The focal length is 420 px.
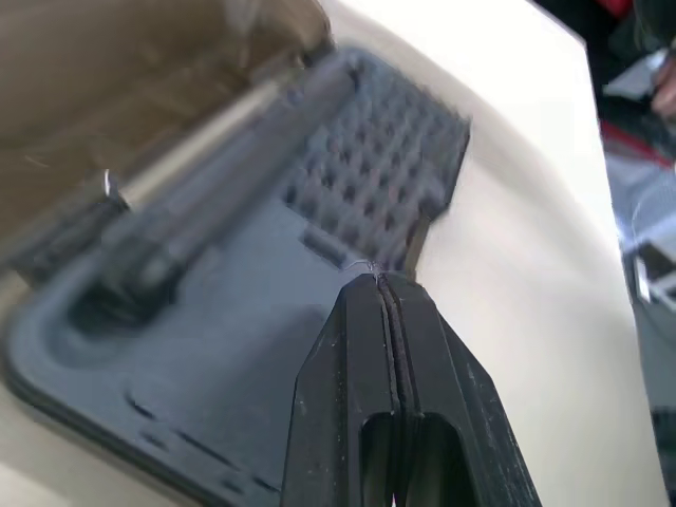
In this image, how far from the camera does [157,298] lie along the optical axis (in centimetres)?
9.7

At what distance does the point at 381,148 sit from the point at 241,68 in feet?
0.243

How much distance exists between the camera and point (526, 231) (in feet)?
0.690

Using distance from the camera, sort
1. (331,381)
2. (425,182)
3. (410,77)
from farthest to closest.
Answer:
(410,77), (425,182), (331,381)

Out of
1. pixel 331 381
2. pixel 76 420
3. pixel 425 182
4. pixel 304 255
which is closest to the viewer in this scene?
pixel 331 381

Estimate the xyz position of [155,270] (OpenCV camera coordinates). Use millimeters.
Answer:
(-43, 4, 98)

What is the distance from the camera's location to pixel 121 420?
82 mm

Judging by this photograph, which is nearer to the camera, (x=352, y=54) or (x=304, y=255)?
(x=304, y=255)

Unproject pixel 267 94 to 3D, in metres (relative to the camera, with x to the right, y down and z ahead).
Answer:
(-0.030, -0.068, 0.176)

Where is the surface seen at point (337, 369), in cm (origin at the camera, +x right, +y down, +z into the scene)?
(0.0, 1.7, 6.3)

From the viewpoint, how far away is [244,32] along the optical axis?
0.189 meters

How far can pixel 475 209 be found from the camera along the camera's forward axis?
19.9 cm

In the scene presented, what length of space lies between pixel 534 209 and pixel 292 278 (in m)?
0.168

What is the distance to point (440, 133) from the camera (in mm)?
196

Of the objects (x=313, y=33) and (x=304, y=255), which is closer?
(x=304, y=255)

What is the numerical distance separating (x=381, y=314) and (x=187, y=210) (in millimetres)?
66

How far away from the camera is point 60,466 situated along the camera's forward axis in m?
0.080

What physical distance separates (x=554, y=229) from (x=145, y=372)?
0.213 meters

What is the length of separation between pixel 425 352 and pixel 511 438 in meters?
0.016

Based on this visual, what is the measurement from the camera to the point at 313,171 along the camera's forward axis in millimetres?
145

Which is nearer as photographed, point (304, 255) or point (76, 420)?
point (76, 420)

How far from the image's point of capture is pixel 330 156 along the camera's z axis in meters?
0.152
